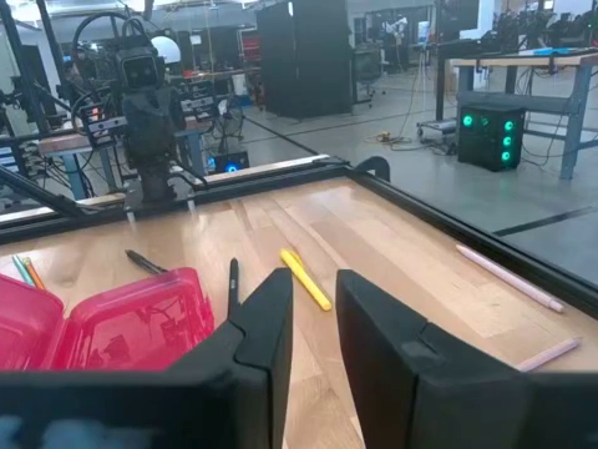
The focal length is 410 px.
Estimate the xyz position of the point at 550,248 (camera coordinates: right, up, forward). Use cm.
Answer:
(131.8, -12.8, 217.2)

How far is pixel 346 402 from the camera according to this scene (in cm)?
30.3

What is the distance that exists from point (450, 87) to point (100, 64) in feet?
14.64

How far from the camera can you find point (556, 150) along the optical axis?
3.61 meters

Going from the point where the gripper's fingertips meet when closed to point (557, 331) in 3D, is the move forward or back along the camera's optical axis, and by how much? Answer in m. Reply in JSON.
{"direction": "forward", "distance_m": 0.248}

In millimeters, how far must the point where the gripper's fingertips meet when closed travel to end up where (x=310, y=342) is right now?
275

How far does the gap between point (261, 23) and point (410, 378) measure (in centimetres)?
508.7

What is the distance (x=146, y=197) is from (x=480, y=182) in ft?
9.81

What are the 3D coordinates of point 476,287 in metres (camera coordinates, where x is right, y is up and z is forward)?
(0.184, -0.066, 0.428)

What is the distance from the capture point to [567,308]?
38.2cm

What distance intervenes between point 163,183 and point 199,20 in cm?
425.0

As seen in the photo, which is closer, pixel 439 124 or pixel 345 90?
pixel 439 124

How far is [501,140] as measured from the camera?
3235mm

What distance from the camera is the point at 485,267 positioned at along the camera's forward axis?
0.46 metres

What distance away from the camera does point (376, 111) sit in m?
5.02

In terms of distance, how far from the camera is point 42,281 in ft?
1.73

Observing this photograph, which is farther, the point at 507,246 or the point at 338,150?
the point at 338,150

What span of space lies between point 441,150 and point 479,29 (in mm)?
1089

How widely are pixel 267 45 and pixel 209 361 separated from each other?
5.06 metres

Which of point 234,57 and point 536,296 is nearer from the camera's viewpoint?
point 536,296

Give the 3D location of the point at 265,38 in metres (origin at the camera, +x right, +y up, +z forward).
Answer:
(-0.383, 2.139, 4.628)

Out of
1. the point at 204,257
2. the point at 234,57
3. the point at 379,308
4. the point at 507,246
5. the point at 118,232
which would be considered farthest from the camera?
the point at 234,57

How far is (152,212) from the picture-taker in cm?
71.7

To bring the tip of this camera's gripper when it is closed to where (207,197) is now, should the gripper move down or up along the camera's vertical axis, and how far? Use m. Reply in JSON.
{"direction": "up", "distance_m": 0.069}

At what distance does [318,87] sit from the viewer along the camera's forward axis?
4800 millimetres

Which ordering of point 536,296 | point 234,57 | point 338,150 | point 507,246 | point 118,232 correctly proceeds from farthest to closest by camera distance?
point 234,57 → point 338,150 → point 118,232 → point 507,246 → point 536,296

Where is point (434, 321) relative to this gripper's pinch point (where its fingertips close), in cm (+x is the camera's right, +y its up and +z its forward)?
(12.0, -7.1, 27.4)
